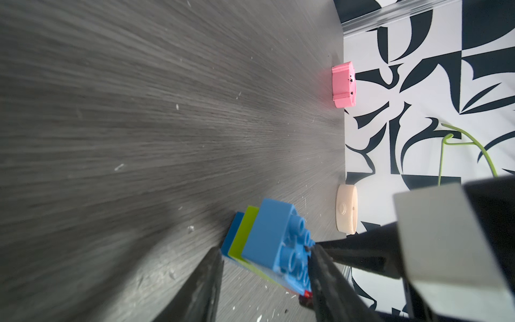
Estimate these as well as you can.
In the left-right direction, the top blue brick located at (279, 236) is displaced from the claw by 0.8 centimetres to the right.
